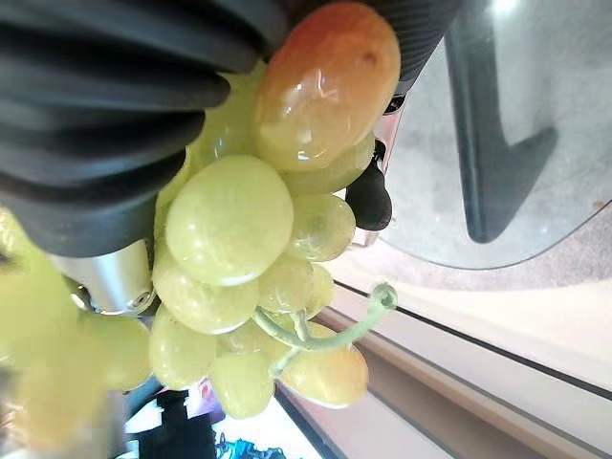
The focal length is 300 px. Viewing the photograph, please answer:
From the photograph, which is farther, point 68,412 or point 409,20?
point 68,412

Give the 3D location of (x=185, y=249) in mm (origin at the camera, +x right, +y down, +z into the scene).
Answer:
(-25, 0, 70)

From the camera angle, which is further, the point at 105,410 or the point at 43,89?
the point at 105,410

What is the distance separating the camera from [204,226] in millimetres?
68

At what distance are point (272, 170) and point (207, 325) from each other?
4.4cm

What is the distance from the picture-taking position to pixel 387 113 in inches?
4.30

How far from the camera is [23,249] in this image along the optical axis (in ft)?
0.254

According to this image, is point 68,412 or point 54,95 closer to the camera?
point 54,95

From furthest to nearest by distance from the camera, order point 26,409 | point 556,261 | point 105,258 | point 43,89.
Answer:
point 556,261 > point 26,409 > point 105,258 > point 43,89

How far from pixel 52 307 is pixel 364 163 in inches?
4.01

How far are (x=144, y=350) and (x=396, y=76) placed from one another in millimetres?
112

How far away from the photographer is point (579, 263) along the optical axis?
86.5cm

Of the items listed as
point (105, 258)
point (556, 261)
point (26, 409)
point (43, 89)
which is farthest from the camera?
point (556, 261)

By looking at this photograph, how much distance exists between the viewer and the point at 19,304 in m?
0.085

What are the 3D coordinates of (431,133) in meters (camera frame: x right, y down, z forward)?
(0.367, -0.302, 0.807)

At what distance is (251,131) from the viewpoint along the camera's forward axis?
0.258ft

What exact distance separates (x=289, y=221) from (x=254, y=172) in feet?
0.050

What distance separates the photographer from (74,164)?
4.1 centimetres

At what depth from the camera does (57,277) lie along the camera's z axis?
0.285 feet

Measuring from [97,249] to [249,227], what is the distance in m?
0.030

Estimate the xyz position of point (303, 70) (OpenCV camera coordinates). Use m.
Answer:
(0.002, -0.035, 0.060)

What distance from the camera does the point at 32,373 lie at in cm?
8.6

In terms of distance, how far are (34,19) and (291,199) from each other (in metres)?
0.063
